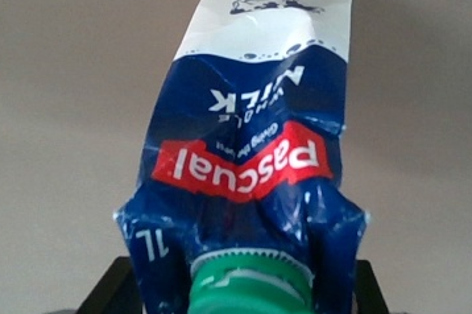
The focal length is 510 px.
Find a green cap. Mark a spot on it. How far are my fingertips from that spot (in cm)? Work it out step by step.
Where the fingertips would meet: pixel (246, 284), depth ≈ 16.4 cm
Green cap: pixel (252, 294), depth ≈ 11.6 cm
Ahead = object depth − fingertip depth = 11.6 − 16.4 = -4.8 cm
Right of the fingertips ≈ 0.4 cm
Down from the fingertips ≈ -1.5 cm
Distance = √(ahead² + right² + down²) = √((-4.8)² + 0.4² + (-1.5)²) = 5.0 cm
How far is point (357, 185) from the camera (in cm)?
35.0
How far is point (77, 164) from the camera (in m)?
0.358
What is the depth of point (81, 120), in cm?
33.7
